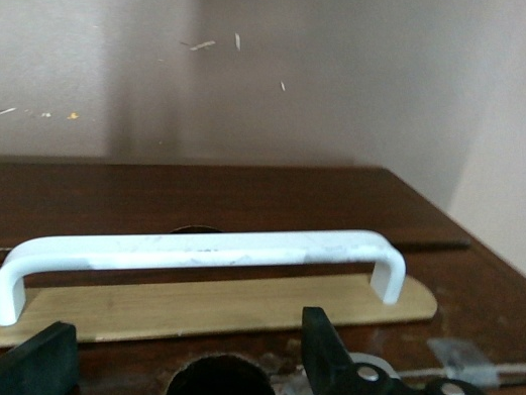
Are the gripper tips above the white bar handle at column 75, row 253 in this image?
No.
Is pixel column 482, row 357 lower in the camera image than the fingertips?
Yes.
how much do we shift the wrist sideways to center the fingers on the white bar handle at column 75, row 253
Estimate: 39 mm left.
